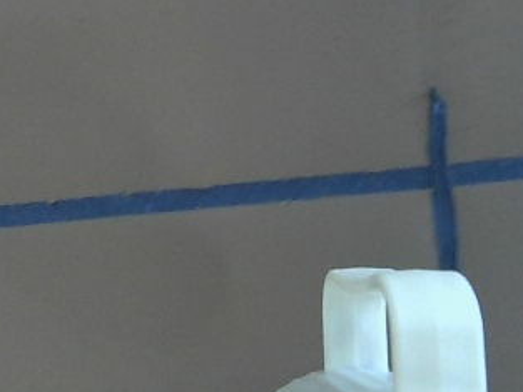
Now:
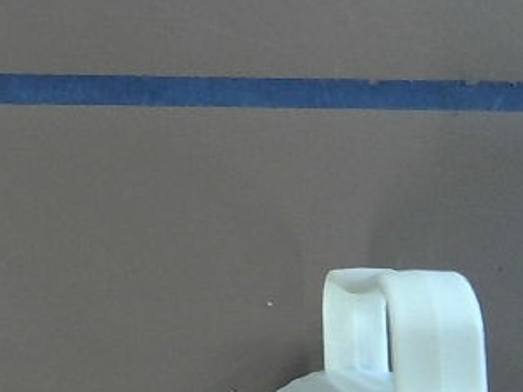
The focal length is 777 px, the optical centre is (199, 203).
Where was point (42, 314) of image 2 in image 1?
out of view
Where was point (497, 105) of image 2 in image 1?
[151, 208]
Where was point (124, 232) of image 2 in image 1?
out of view
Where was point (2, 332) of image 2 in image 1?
out of view
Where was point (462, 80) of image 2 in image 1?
[121, 192]
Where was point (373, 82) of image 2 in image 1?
[53, 201]
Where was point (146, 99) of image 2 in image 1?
out of view
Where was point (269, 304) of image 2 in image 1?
out of view
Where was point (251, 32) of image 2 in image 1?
out of view
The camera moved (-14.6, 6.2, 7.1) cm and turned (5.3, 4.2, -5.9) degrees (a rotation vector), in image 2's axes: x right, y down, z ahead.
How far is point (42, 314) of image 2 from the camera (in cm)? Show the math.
Same point in image 1: out of view, so can't triangulate
Estimated depth ≈ 25.0 cm
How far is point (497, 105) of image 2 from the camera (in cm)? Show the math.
Same point in image 1: (151, 208)
Lens distortion: small
Without the rotation = (151, 208) rotated by (-5.3, -4.2, 5.9) degrees = (89, 272)
Parallax in x = 89 − 497 = -408 px
Pixels from centre = 89 − 199 = -110 px
Depth = (focal length × move right − pixels from centre × move ahead) / parallax = (777 × (-14.6) − (-110) × 7.1) / (-408) = (-11344.2 − (-781)) / (-408) = -10563.2 / (-408) = 25.9 cm
